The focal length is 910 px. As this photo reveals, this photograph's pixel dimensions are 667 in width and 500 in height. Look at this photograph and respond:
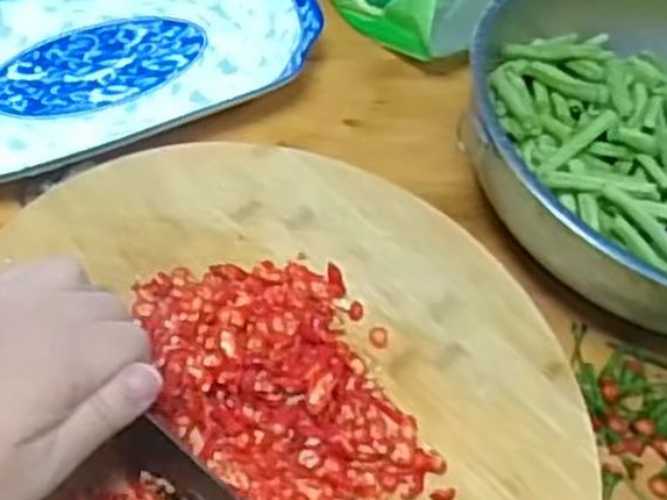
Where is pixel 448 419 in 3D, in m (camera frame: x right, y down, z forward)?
(0.052, 0.081, 0.476)

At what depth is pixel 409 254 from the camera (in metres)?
0.521

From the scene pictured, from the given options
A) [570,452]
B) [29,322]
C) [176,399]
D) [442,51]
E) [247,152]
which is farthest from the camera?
[442,51]

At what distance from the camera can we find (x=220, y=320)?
46.3 cm

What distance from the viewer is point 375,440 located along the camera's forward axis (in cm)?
44.6

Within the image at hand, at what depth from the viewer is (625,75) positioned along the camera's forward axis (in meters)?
0.544

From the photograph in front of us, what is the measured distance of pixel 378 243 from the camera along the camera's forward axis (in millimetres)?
519

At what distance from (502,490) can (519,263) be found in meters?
0.137

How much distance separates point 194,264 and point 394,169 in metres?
0.147

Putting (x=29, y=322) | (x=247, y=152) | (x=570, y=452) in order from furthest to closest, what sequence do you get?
(x=247, y=152) > (x=570, y=452) > (x=29, y=322)

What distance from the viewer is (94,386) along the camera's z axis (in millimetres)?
359

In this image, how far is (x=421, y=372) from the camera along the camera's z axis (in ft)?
1.596

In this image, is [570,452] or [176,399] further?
[570,452]

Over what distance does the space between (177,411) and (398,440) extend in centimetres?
10.4

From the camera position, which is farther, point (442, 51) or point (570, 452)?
point (442, 51)

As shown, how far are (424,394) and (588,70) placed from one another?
0.211m

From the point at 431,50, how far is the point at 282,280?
19.9cm

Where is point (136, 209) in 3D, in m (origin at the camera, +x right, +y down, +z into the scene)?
(-0.109, -0.022, 0.498)

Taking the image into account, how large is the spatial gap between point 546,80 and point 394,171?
0.098m

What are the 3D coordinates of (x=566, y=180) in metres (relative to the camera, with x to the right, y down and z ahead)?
(0.114, -0.037, 0.506)

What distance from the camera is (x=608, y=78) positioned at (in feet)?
1.789

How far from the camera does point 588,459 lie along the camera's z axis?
47.9cm

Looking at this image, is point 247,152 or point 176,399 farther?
point 247,152
